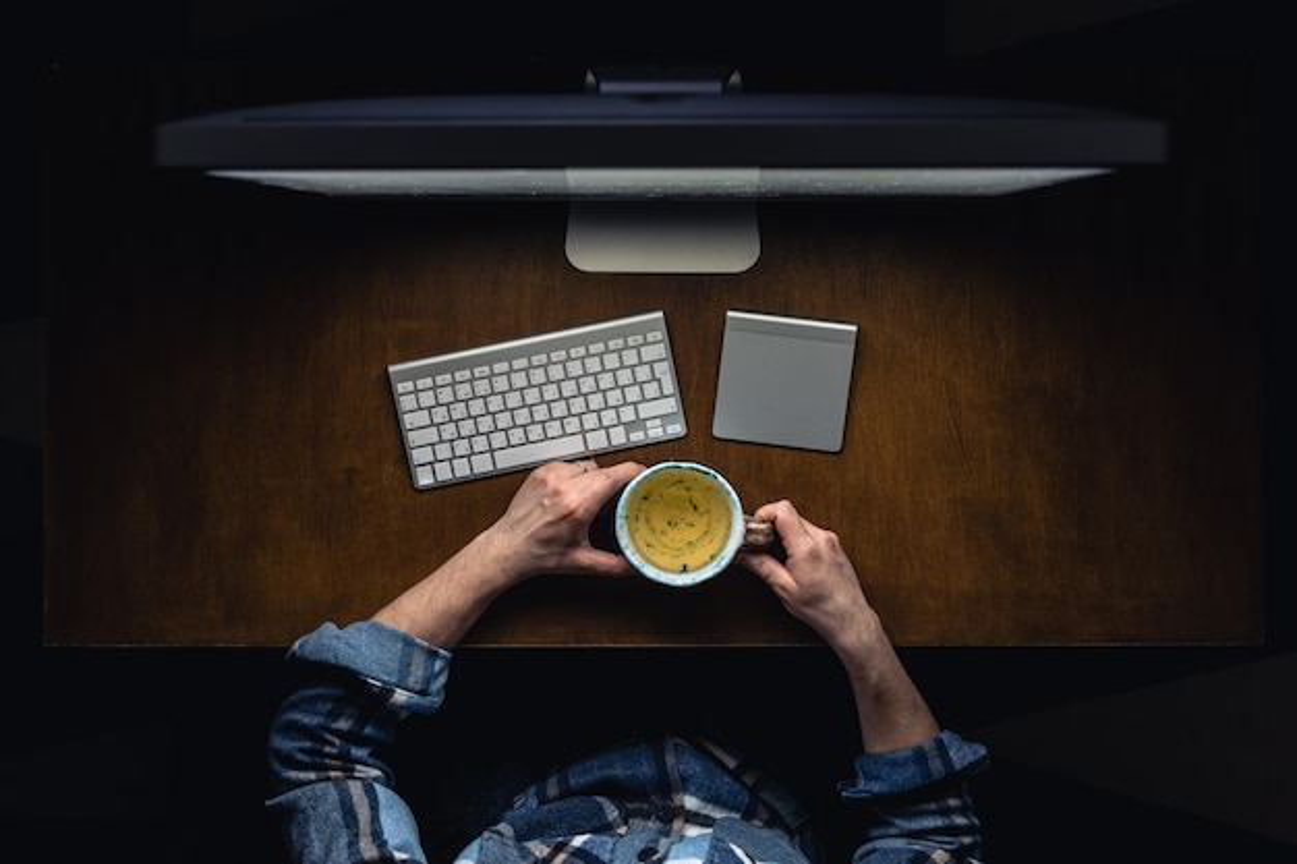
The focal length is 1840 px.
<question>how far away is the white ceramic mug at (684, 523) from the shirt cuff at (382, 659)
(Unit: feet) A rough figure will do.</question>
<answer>About 1 ft</answer>
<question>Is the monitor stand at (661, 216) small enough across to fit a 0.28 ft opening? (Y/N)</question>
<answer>N</answer>
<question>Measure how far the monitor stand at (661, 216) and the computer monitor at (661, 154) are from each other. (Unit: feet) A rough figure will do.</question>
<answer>About 1 ft</answer>
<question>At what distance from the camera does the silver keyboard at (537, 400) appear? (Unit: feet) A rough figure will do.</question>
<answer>About 6 ft</answer>
